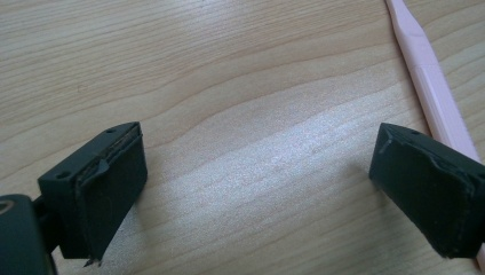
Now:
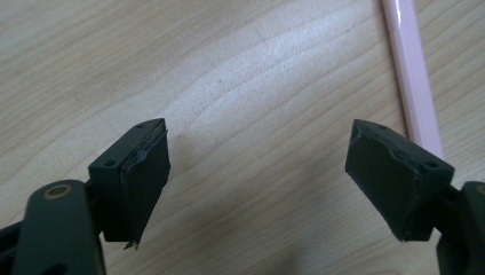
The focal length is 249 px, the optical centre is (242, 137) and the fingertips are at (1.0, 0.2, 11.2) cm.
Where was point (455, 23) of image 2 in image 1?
[482, 74]
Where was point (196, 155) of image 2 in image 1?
[187, 163]
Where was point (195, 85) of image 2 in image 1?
[200, 95]
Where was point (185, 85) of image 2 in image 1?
[190, 94]
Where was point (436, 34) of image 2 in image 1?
[462, 82]
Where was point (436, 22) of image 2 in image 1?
[459, 71]
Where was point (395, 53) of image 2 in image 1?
[419, 91]
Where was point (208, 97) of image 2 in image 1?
[212, 108]
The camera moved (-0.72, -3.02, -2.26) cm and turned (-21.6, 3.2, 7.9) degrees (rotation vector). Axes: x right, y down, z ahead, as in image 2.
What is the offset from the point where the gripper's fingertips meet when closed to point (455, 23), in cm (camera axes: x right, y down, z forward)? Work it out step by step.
Same point in image 1: (482, 74)
Lens distortion: small
Corrected for the turn = (482, 74) rotated by (21.6, -3.2, -7.9) degrees = (485, -75)
Disparity in y = -75 − 23 = -98 px
Pixels from centre = -75 − 137 = -212 px
Depth = (focal length × move down − pixels from centre × move ahead) / disparity = (249 × (-3.02) − (-212) × (-2.26)) / (-98) = (-751.98 − 479.12) / (-98) = -1231.1 / (-98) = 12.6 cm
Right of the camera = (x − centre x) × depth / focal length = (455 − 242) × 12.6 / 249 = 10.8 cm
Down from the camera = (y − centre y) × depth / focal length = (23 − 137) × 12.6 / 249 = -5.8 cm
From the fingertips = (right, down, depth) − fingertips = (10.8, -5.8, 12.6) − (1.0, 0.2, 11.2) = (9.8, -6.0, 1.4) cm
If I closed now, would that point be between the fingertips? no
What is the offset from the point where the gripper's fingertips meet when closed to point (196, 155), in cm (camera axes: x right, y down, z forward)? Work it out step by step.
Same point in image 1: (187, 163)
Lens distortion: small
Corrected for the turn = (187, 163) rotated by (21.6, -3.2, -7.9) degrees = (168, 76)
Disparity in y = 76 − 155 = -79 px
Pixels from centre = 76 − 137 = -61 px
Depth = (focal length × move down − pixels from centre × move ahead) / disparity = (249 × (-3.02) − (-61) × (-2.26)) / (-79) = (-751.98 − 137.86) / (-79) = -889.84 / (-79) = 11.3 cm
Right of the camera = (x − centre x) × depth / focal length = (196 − 242) × 11.3 / 249 = -2.1 cm
Down from the camera = (y − centre y) × depth / focal length = (155 − 137) × 11.3 / 249 = 0.8 cm
From the fingertips = (right, down, depth) − fingertips = (-2.1, 0.8, 11.3) − (1.0, 0.2, 11.2) = (-3.1, 0.6, 0.1) cm
If I closed now, would that point be between the fingertips? maybe
